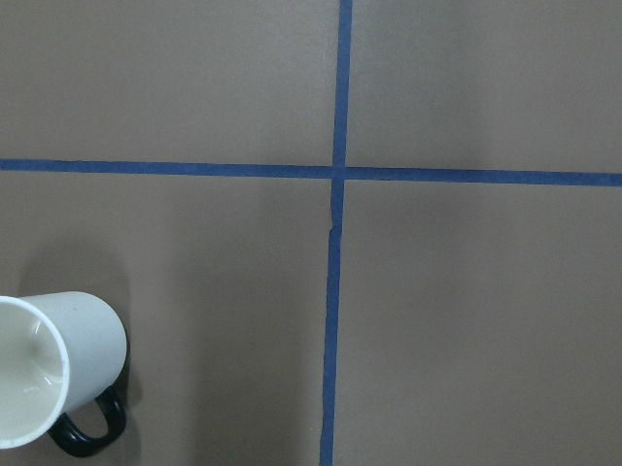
Question: The spot at (121, 382) — depth? Tell me briefly.
Answer: Depth: 36.8 cm.

Question: The spot at (520, 317) — depth? Tell me briefly.
Answer: Depth: 34.1 cm.

Question: The spot at (549, 222) — depth? Tell me briefly.
Answer: Depth: 34.1 cm.

Question: The spot at (591, 332) — depth? Tell me briefly.
Answer: Depth: 33.6 cm.

Question: The spot at (365, 336) — depth? Tell me briefly.
Answer: Depth: 35.0 cm.

Question: The spot at (426, 223) — depth? Tell me briefly.
Answer: Depth: 34.9 cm.

Question: Is the spot at (276, 200) less than 20 cm from the camera? Return a boolean.
Answer: False

Question: What's the length of the vector from the spot at (549, 222) to the spot at (520, 317)? Answer in a sentence.
Answer: They're about 7.6 cm apart.

